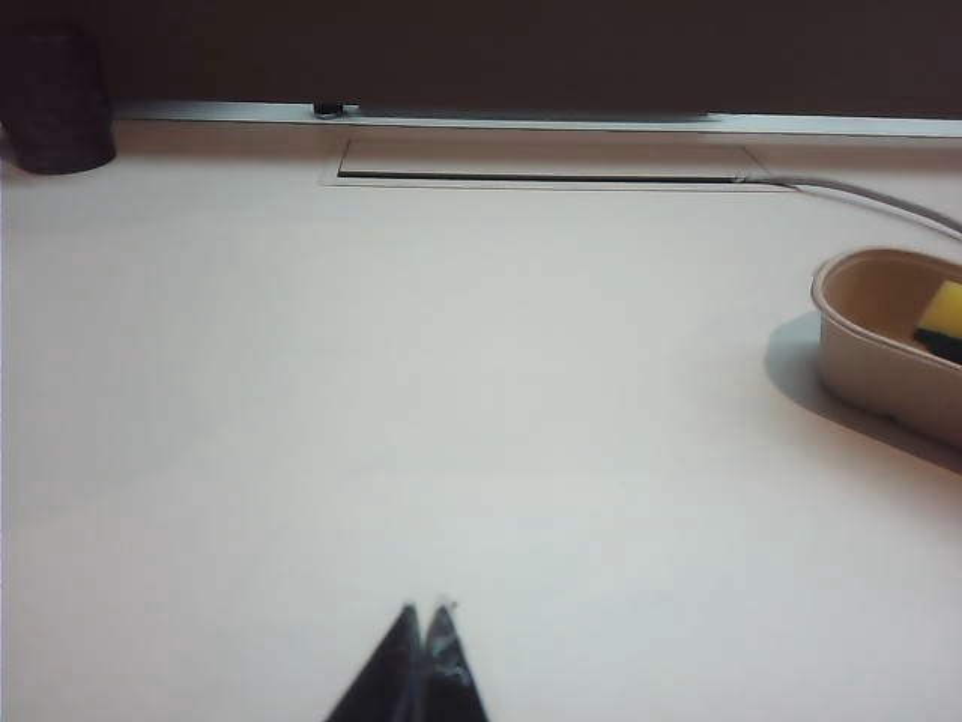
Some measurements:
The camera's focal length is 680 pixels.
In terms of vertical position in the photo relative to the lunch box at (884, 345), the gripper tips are further down.
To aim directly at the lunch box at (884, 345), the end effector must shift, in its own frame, down.
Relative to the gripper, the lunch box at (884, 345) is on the right.
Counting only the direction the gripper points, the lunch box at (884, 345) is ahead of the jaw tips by 20.4 centimetres.
